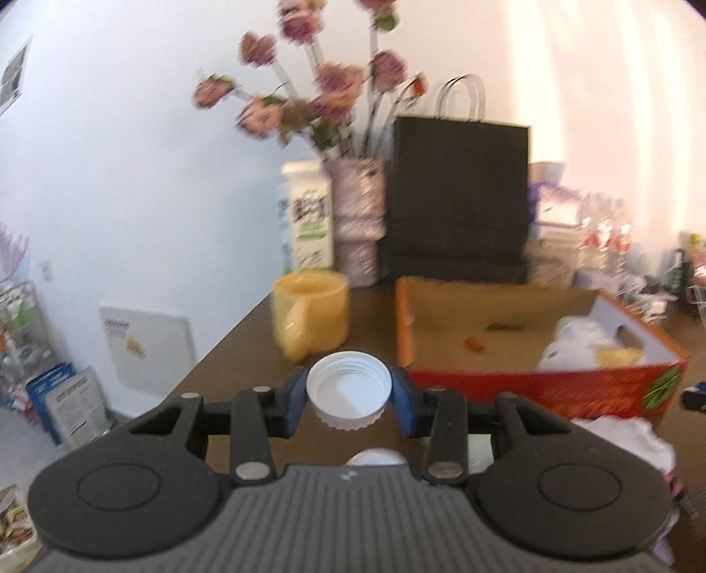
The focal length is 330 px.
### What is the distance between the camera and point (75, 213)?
From where the picture was taken, point (75, 213) is about 0.832 m away.

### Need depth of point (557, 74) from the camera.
From the look of it, point (557, 74) is 0.504 m from the camera.

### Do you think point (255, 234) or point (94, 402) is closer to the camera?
Of the two, point (255, 234) and point (94, 402), the one nearest the camera is point (255, 234).

